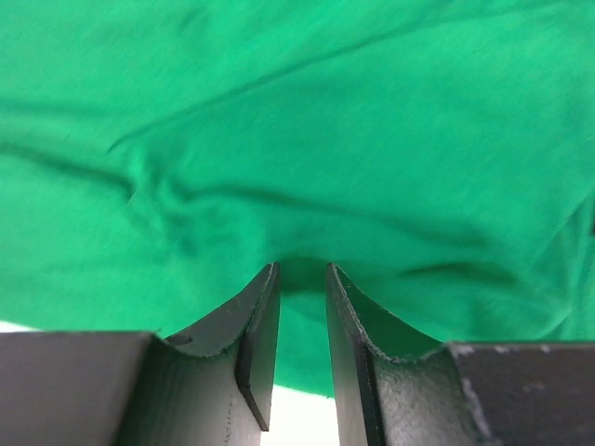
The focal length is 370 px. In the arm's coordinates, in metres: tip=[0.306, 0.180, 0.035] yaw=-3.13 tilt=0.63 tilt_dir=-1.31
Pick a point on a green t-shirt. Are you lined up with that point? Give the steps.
Green t-shirt: pixel (191, 143)
Spot straight below the gripper: (307, 261)
Offset right in the image: about -0.048 m
Offset up in the image: about 0.051 m
Image right, in the arm's axes = (cos(yaw), sin(yaw)) = (cos(-3.13), sin(-3.13)) = (-1.000, -0.012)
Image up, in the arm's axes = (-sin(yaw), cos(yaw)) = (0.012, -1.000)
Move = offset right * image right + offset up * image up = -0.048 * (-1.000, -0.012) + 0.051 * (0.012, -1.000) = (0.049, -0.050) m
Goal = tip + move = (0.306, 0.180) + (0.049, -0.050) = (0.355, 0.130) m
Length of the move = sqrt(0.049^2 + (-0.050)^2) = 0.070 m
Lined up (within 0.02 m)? 0.070 >= 0.02, so no
